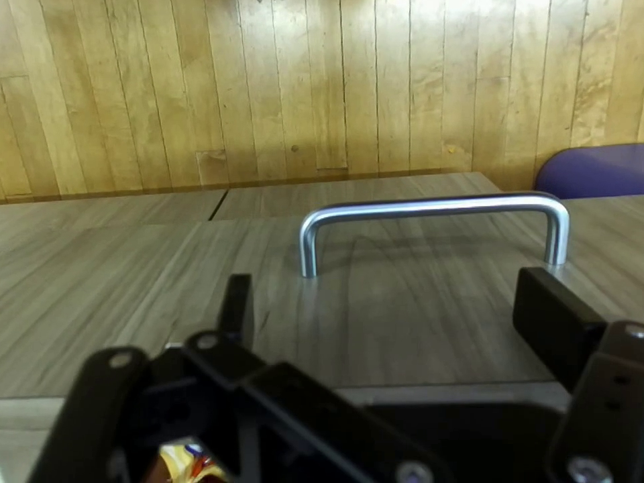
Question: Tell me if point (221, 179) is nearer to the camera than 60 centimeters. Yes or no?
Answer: no

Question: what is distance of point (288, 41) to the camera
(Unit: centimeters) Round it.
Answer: Its depth is about 88 centimeters.

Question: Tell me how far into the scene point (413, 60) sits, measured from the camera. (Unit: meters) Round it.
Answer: 0.89 meters from the camera.

